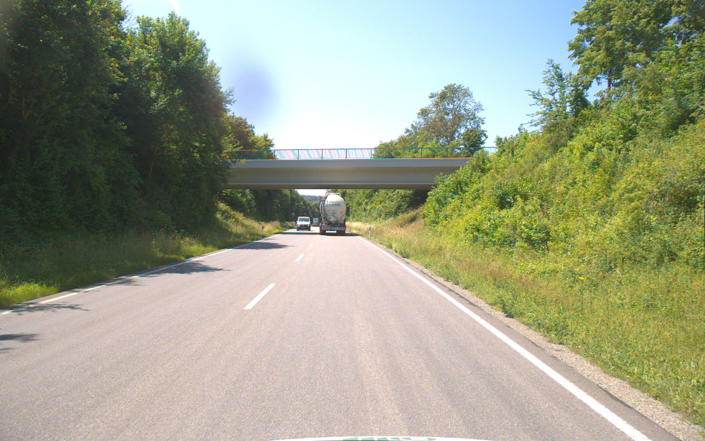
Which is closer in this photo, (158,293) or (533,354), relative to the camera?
(533,354)

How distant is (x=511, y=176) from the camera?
37390mm

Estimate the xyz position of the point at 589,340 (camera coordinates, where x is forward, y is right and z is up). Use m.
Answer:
(7.36, 2.87, -1.46)

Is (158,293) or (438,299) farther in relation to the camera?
(158,293)

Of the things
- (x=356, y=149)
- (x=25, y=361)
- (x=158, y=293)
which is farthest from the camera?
(x=356, y=149)

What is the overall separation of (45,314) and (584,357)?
26.7 feet

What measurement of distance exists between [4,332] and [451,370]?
6165 mm

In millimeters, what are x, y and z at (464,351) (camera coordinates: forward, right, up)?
(7026, 1259, -1516)

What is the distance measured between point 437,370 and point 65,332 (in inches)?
206

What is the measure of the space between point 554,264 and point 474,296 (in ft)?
23.8

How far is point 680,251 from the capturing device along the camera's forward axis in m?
12.8

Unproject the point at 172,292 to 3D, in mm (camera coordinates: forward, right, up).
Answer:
(12419, -3895, -1508)

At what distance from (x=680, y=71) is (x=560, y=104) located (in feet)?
59.2

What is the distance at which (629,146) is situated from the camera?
27.4m

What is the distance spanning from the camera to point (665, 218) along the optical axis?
1489 cm

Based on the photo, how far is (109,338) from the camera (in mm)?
7737

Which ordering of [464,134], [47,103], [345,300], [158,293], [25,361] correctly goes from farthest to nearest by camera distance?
[464,134] → [47,103] → [158,293] → [345,300] → [25,361]

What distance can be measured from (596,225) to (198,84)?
889 inches

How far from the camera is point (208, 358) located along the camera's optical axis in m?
6.49

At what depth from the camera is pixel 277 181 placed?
62.5m

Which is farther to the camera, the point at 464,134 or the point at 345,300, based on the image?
the point at 464,134

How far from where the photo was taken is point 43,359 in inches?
259

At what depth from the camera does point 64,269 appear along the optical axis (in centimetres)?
1511
